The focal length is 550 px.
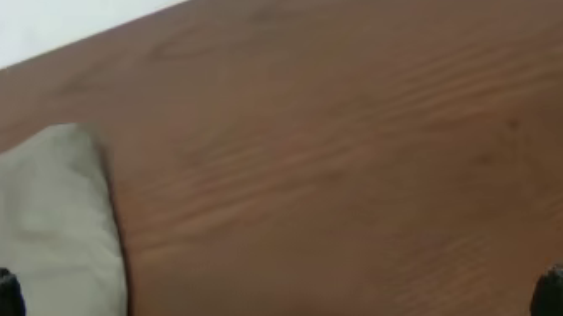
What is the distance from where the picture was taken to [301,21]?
508 mm

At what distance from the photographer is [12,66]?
1.859 feet

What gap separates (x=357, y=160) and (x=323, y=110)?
6.2 cm

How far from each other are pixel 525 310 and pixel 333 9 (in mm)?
334

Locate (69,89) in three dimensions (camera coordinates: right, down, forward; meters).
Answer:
(-0.197, -0.063, 0.502)

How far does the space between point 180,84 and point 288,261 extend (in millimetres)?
219

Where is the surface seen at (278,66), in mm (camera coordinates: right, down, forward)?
(-3, -78, 456)

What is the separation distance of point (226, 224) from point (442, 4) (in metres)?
0.285

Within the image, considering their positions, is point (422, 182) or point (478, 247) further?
point (422, 182)

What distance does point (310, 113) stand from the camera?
0.400 meters

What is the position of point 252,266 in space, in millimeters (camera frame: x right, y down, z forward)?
(-16, 60, 312)

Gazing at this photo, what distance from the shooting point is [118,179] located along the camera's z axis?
393 millimetres

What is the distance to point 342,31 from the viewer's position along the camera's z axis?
18.76 inches

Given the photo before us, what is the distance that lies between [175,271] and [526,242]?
0.191m

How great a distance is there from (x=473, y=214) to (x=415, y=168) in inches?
1.87

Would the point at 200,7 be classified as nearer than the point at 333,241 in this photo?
No

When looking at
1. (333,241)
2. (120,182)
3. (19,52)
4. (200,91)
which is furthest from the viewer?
(19,52)

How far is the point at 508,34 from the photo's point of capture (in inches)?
16.60

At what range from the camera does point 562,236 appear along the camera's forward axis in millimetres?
284

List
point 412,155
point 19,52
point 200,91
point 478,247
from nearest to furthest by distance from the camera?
point 478,247
point 412,155
point 200,91
point 19,52

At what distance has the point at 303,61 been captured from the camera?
0.455 metres

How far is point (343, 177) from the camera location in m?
0.347
